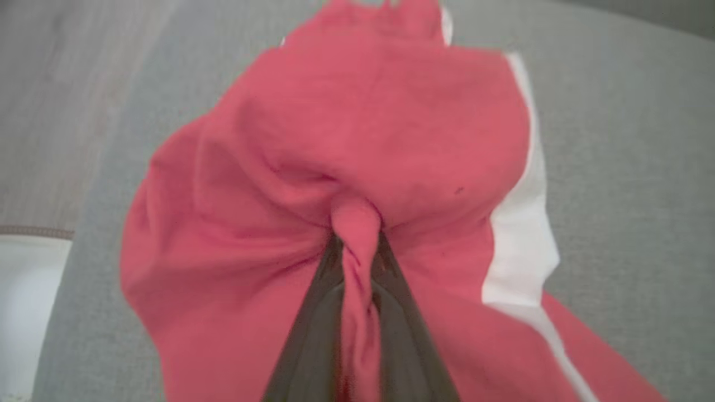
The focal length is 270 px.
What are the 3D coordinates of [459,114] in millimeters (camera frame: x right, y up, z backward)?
(37, 36, -99)

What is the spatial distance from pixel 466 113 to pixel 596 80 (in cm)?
10.7

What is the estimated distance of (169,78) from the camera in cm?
14.1

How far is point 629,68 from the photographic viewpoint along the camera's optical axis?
5.81 inches

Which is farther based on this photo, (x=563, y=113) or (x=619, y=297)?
(x=563, y=113)

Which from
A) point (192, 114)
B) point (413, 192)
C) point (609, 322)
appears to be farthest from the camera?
point (192, 114)

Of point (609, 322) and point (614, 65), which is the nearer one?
point (609, 322)

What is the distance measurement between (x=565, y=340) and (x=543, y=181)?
0.215 feet

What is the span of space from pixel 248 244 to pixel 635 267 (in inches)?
6.53

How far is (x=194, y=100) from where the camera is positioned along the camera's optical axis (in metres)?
0.14

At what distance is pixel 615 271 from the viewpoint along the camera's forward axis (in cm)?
11.6

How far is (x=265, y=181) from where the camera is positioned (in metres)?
0.09

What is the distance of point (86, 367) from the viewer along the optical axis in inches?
4.32

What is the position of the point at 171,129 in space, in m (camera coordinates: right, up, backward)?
(-0.092, 0.041, -0.132)

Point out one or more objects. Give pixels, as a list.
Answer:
- red-and-white garment (363, 129)

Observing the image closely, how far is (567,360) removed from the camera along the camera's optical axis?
102mm

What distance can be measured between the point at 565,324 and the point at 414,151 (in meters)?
0.09

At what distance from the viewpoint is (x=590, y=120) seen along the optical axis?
0.14 metres
